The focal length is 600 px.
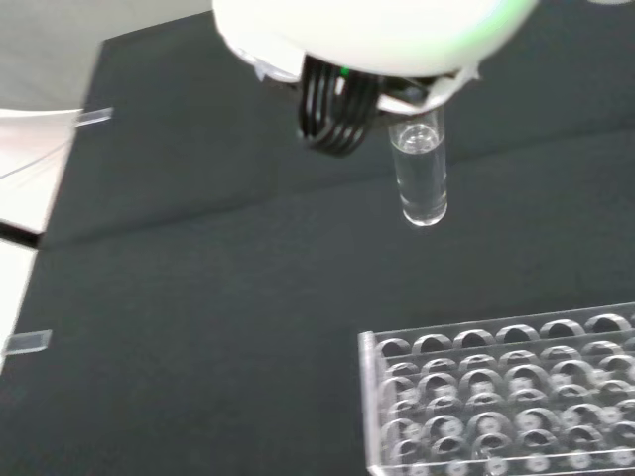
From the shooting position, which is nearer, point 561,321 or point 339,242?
point 561,321

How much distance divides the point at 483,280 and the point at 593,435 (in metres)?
0.128

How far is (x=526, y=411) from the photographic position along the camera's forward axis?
38.6 centimetres

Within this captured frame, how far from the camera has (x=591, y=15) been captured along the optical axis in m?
0.582

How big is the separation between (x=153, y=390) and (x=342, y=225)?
201 millimetres

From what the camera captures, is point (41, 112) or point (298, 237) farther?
point (41, 112)

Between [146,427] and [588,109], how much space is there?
0.440m

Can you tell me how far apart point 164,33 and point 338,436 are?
1.872 feet

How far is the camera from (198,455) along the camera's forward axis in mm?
431

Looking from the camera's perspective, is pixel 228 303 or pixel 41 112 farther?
pixel 41 112

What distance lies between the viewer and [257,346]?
46.9 cm

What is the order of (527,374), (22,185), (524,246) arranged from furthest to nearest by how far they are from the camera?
(22,185)
(524,246)
(527,374)

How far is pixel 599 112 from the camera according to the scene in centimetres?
51.3

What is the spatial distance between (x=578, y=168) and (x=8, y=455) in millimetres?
500

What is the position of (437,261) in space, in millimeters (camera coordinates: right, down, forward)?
(91, 17, 470)

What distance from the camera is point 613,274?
1.401 feet

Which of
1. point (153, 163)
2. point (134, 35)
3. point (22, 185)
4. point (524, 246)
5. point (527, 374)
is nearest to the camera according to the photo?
point (527, 374)

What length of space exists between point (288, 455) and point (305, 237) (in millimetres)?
182

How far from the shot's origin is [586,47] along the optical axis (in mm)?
560

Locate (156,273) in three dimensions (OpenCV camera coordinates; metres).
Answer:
(-0.146, 0.030, 0.539)

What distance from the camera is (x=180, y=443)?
17.31 inches

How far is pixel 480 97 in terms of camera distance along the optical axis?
558 mm

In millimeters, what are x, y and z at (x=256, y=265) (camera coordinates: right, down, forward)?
(-54, 22, 515)
